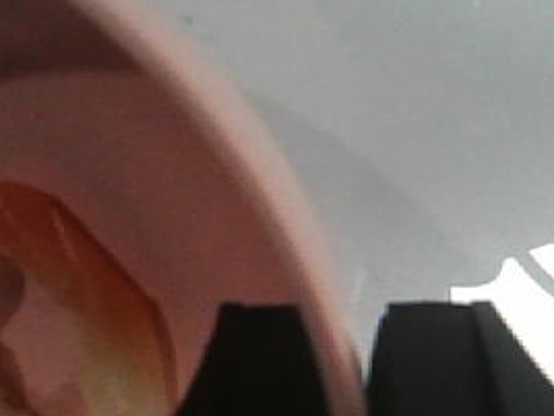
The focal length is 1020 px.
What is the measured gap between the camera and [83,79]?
0.540ft

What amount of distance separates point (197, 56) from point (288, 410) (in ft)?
0.301

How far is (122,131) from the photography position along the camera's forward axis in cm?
16.6

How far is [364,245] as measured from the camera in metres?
0.181

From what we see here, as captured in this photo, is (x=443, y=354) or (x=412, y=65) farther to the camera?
(x=412, y=65)

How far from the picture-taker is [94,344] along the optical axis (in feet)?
0.565

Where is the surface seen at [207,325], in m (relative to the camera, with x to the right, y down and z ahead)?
(-0.011, 0.019, 0.170)

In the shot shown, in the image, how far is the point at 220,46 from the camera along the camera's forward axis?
174 mm

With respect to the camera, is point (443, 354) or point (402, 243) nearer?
point (443, 354)

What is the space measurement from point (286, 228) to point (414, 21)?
0.041m

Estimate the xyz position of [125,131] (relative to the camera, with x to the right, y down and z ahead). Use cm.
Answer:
(-2.5, -1.2, 16.6)

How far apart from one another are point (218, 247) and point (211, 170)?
0.042 ft

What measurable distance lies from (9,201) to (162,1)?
0.137 feet

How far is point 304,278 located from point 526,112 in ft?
0.156

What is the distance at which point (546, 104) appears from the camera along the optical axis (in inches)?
6.76

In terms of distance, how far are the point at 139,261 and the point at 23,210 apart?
21 mm

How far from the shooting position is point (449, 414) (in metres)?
0.092

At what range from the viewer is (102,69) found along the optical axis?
0.164 m

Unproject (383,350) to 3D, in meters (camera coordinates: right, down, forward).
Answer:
(0.011, 0.014, 0.102)

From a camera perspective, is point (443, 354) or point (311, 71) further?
point (311, 71)

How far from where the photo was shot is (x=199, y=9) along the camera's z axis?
6.81 inches
